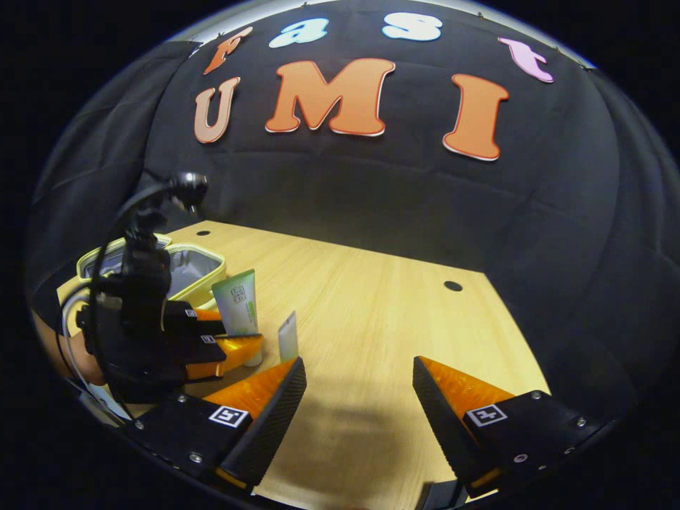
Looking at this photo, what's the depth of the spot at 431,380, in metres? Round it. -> Approximately 0.10 metres
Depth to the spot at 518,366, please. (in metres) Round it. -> Approximately 0.28 metres
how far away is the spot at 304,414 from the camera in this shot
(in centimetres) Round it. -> Approximately 21 centimetres
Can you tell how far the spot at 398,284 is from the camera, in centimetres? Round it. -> Approximately 55 centimetres
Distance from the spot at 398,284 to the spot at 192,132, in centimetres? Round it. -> Approximately 105 centimetres
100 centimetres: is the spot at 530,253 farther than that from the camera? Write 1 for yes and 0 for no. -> 0
